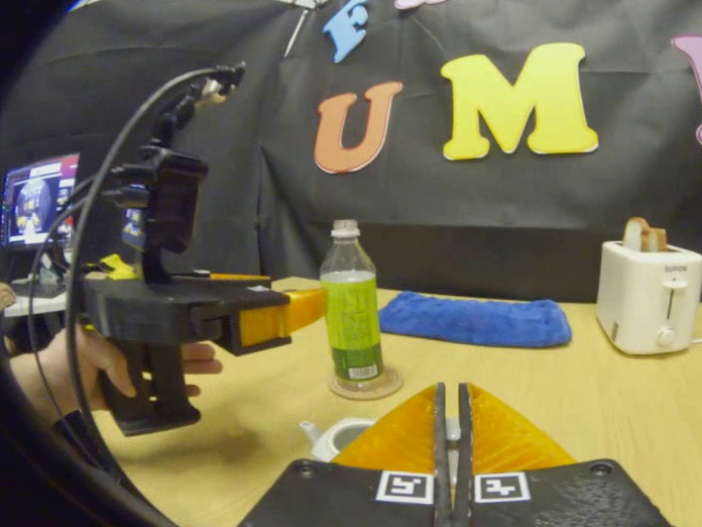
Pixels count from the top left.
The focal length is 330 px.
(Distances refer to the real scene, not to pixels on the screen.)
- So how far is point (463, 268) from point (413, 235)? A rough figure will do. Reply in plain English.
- Somewhere around 158 mm.
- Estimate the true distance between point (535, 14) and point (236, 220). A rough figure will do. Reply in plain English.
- About 1165 mm.
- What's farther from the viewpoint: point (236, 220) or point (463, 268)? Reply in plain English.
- Point (236, 220) is the more distant one.
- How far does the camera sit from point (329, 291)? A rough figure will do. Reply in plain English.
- Depth: 345 mm.
